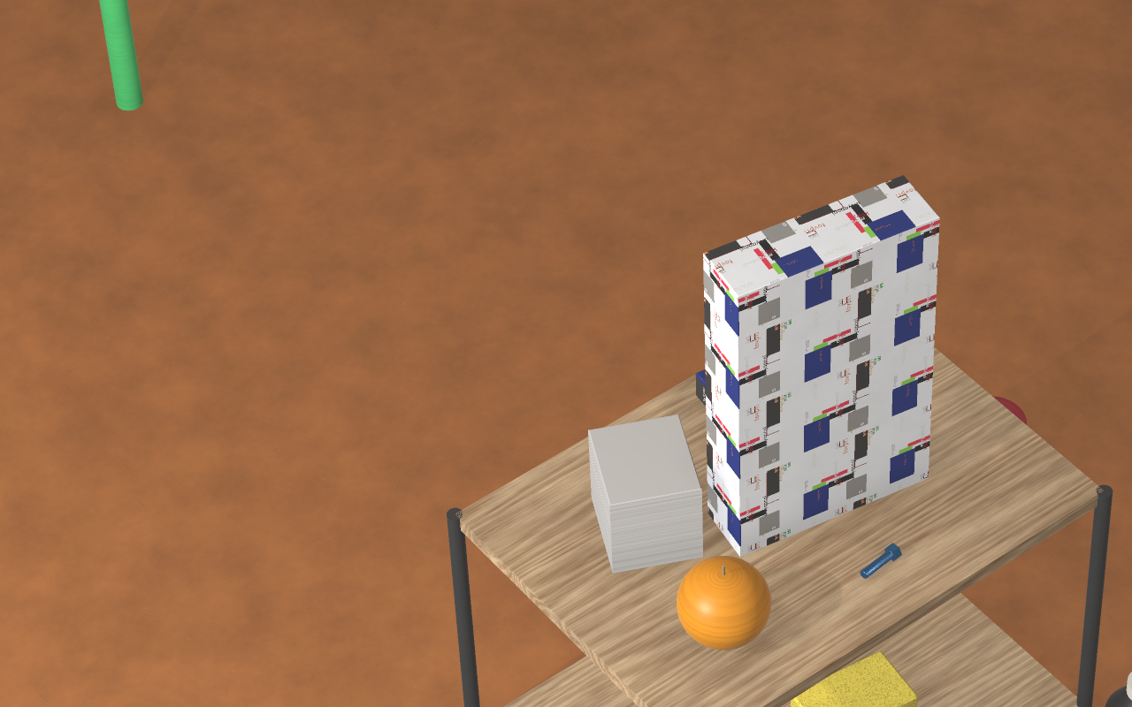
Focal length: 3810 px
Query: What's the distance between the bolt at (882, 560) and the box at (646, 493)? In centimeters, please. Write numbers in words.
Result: Twenty centimetres.
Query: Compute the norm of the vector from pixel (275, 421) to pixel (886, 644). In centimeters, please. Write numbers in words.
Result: Sixty-four centimetres.
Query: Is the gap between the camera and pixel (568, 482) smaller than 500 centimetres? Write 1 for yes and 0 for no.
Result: 1
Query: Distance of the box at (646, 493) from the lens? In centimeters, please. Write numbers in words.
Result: Three hundred three centimetres.
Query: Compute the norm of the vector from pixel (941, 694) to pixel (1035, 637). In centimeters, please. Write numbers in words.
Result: Twelve centimetres.
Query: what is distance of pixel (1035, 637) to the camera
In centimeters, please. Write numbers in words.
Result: Three hundred thirty-nine centimetres.
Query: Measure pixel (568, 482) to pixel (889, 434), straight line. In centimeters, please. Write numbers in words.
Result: Twenty-seven centimetres.
